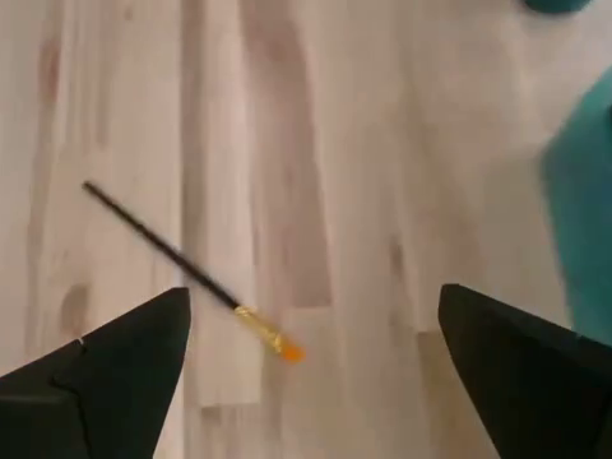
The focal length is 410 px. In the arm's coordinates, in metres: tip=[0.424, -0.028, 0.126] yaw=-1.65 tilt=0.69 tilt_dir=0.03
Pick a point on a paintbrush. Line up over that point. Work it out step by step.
Paintbrush: at (284, 348)
Spot straight below the gripper: (322, 337)
Offset right in the image ≈ -0.022 m
Offset up in the image ≈ -0.007 m
Image right, in the arm's axes = (cos(yaw), sin(yaw)) = (cos(-1.65), sin(-1.65)) = (-0.079, -0.997)
Image up, in the arm's axes = (-sin(yaw), cos(yaw)) = (0.997, -0.079)
Move = offset right * image right + offset up * image up = -0.022 * (-0.079, -0.997) + (-0.007) * (0.997, -0.079) = (-0.005, 0.022) m
Goal = tip + move = (0.424, -0.028) + (-0.005, 0.022) = (0.419, -0.006) m
Distance to move = sqrt((-0.005)^2 + 0.022^2) = 0.023 m
Lined up before moving (within 0.02 m)? 0.023 >= 0.02, so no
